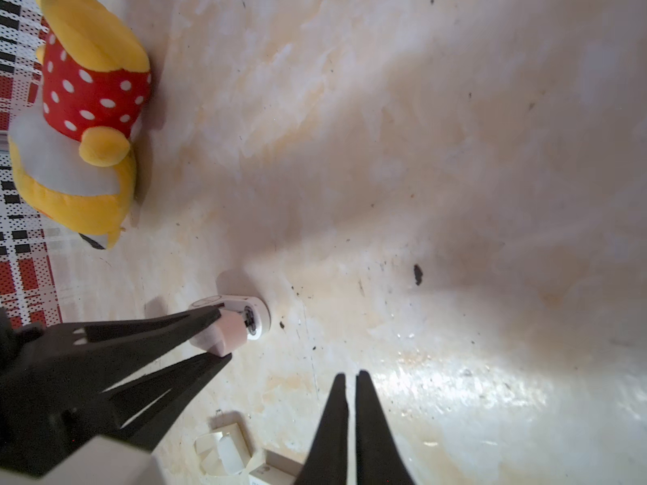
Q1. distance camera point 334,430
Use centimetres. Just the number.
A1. 6.9

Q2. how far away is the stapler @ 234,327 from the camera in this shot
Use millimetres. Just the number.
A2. 177

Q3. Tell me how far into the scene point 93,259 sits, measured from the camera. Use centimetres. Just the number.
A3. 45.2

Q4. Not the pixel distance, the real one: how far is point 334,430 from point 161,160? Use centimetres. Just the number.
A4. 27.8

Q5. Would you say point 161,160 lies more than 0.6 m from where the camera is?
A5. no

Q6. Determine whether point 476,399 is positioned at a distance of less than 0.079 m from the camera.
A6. no

